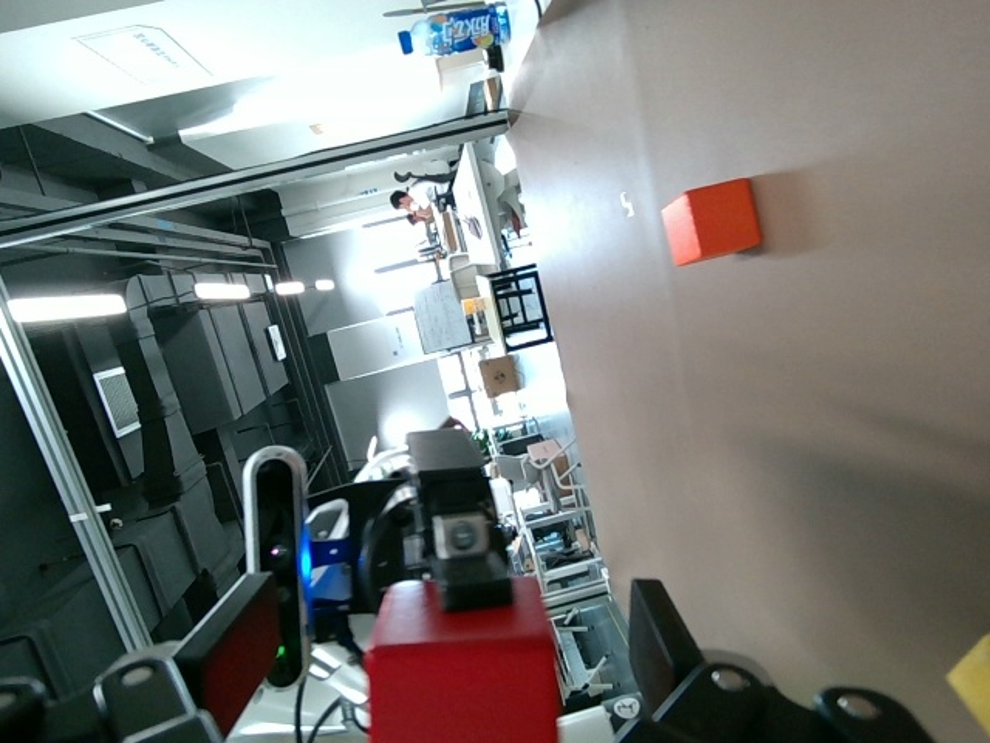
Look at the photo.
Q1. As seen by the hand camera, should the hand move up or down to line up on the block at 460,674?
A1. down

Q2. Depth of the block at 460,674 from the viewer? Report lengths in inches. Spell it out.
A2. six inches

